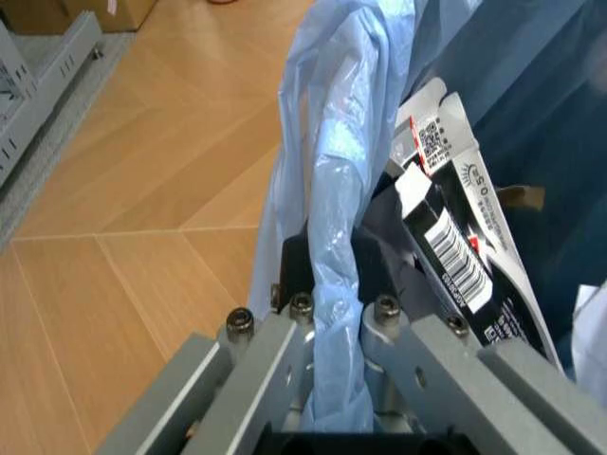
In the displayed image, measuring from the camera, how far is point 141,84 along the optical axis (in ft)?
3.442

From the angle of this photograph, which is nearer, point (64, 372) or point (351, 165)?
point (351, 165)

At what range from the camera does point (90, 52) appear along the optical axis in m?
1.164

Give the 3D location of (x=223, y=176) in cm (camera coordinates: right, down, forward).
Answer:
(-20.1, -10.3, 79.3)

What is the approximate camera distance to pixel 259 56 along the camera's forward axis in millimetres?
1110

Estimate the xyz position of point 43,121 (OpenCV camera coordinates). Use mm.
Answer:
(-758, -239, 899)

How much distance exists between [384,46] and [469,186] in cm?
8.7

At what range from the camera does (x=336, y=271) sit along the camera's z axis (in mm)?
97

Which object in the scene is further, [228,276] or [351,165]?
[228,276]

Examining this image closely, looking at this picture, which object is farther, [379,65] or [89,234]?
[89,234]

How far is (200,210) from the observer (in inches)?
29.02

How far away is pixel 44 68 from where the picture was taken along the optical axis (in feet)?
3.061

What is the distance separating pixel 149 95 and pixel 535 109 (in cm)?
108.4

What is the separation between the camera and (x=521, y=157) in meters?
0.199

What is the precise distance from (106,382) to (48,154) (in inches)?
24.32

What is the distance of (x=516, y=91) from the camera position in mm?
189

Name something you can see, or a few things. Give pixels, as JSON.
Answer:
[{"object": "black-and-white printed carton", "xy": [456, 248]}]

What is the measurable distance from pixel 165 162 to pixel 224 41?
54.1 cm
